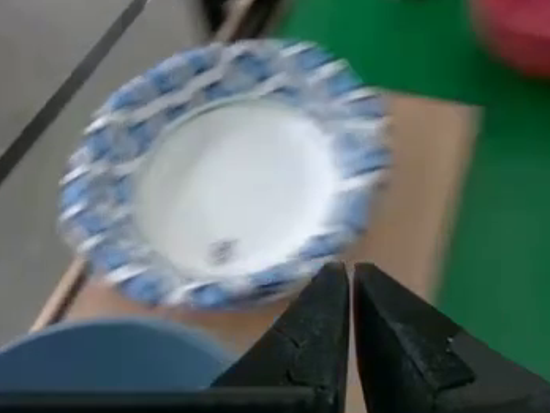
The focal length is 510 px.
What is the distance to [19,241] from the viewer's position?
141.1 cm

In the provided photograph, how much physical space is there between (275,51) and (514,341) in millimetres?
227

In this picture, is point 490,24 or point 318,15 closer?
point 490,24

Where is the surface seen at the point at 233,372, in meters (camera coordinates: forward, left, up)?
(0.063, 0.005, -0.020)

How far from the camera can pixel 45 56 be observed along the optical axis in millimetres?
1836

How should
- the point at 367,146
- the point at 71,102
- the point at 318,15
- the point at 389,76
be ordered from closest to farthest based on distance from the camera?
the point at 367,146
the point at 389,76
the point at 318,15
the point at 71,102

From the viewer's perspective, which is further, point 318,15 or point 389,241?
point 318,15

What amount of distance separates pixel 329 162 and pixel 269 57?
7.9 centimetres

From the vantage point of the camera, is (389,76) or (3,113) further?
(3,113)

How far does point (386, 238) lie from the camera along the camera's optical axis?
0.976 ft

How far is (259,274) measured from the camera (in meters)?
0.245

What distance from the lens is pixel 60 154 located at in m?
1.565

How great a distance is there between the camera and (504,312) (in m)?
0.305

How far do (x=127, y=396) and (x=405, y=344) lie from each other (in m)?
0.043

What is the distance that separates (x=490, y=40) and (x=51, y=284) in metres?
1.231

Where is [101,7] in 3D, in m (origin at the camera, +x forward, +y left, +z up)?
(1.946, 0.652, 0.753)

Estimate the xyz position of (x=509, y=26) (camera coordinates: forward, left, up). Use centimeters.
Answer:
(35.1, -16.7, 12.8)

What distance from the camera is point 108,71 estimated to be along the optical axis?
5.706 feet

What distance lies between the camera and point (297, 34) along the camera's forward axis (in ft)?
1.533

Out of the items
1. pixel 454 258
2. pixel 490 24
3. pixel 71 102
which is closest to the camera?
pixel 454 258

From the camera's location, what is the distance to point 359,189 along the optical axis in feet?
0.853

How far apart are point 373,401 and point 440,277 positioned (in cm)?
25.7

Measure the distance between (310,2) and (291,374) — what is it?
18.90 inches
